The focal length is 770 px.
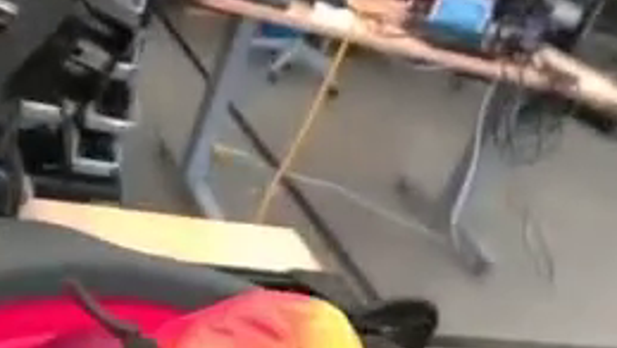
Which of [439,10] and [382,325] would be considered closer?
[382,325]

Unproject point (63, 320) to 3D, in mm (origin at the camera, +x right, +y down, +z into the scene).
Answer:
(-80, 48, 240)

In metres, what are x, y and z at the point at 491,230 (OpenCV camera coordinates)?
(0.804, 0.260, 3.630)

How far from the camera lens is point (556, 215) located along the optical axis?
13.546ft

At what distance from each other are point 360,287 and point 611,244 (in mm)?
1847

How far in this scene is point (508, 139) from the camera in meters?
3.196

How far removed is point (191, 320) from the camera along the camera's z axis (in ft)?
0.327

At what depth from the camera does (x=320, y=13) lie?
2.403m

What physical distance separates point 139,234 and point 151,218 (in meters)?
0.040

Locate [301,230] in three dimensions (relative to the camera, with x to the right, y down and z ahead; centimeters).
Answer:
(-3.7, 21.2, 290.7)

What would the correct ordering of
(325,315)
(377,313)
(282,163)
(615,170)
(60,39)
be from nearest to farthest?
(325,315), (60,39), (377,313), (282,163), (615,170)

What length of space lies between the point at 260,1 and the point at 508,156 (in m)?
1.518

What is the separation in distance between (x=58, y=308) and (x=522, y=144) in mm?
3286

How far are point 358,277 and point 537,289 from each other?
0.889 metres

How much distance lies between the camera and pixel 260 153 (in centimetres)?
338.7

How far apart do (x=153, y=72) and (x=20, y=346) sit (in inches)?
141.74

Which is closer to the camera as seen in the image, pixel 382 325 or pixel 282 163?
pixel 382 325

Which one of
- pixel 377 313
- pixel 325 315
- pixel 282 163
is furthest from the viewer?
pixel 282 163

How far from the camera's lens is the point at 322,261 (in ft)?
8.970

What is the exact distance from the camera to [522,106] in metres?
3.133

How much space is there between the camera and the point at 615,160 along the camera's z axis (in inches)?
216.76

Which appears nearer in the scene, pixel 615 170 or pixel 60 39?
pixel 60 39

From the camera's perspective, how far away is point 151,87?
11.660 ft
